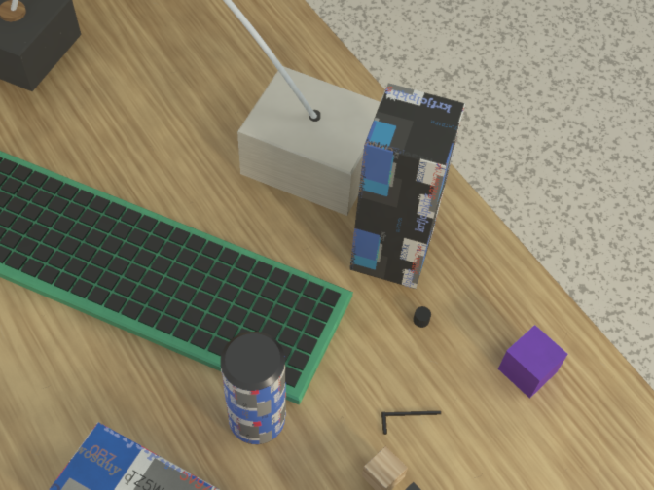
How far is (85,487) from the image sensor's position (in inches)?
28.83

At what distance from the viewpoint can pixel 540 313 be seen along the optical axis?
0.921 meters

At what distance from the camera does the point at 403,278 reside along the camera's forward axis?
0.920 meters

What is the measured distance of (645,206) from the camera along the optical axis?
5.894 ft

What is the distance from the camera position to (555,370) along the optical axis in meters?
0.867

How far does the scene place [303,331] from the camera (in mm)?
884

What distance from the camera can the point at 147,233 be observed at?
3.064ft

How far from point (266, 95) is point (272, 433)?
1.182 feet

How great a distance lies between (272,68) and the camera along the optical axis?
1087 millimetres

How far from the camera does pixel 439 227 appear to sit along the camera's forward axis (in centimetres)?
97.2

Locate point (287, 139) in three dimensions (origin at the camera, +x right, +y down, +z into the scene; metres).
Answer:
(-0.041, -0.109, 0.931)

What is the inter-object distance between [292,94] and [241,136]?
0.244ft

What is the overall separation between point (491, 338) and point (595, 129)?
3.700 feet

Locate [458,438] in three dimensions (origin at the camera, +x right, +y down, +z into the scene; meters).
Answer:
(0.124, 0.183, 0.845)

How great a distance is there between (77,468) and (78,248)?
0.262m

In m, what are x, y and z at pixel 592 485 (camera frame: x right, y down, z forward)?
(0.245, 0.223, 0.825)

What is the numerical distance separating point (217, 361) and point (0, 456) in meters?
0.211
